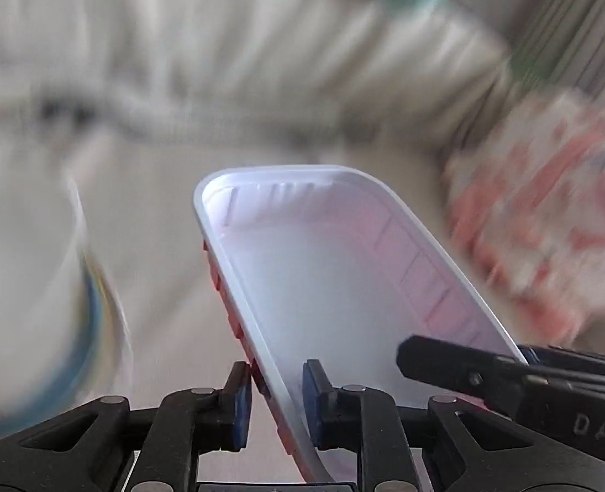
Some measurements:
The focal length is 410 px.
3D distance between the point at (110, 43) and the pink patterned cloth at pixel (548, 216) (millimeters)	693
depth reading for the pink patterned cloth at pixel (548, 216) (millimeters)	600
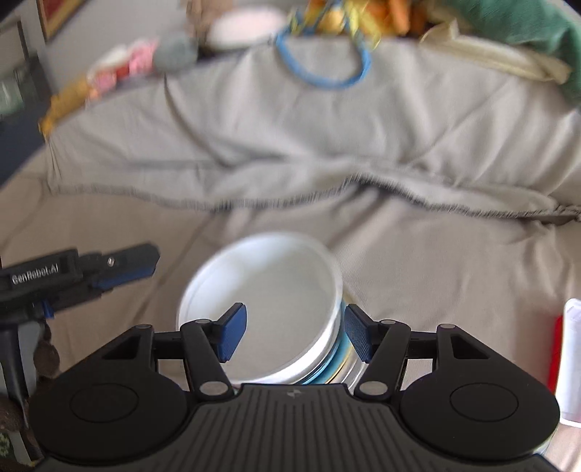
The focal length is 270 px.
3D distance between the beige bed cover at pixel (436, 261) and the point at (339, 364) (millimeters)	225
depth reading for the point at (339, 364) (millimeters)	208
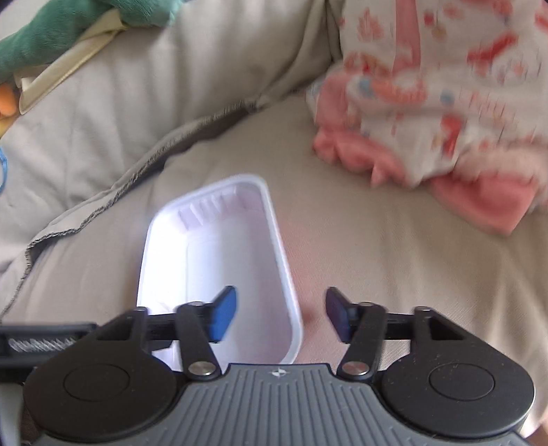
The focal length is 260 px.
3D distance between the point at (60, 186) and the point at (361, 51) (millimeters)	588
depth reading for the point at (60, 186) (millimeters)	392
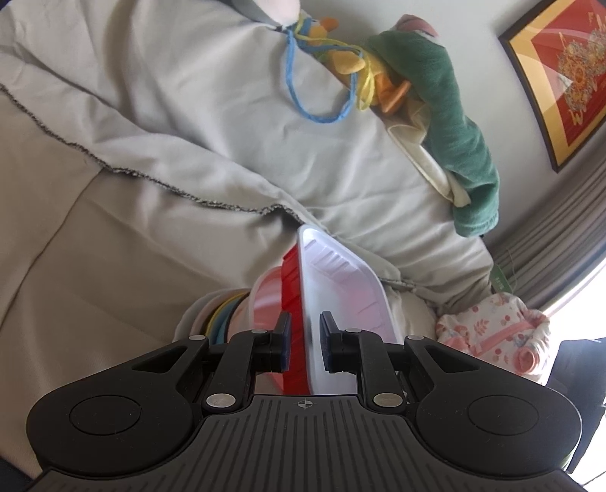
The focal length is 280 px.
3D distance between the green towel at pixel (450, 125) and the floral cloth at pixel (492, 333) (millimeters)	615
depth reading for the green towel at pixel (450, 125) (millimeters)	463
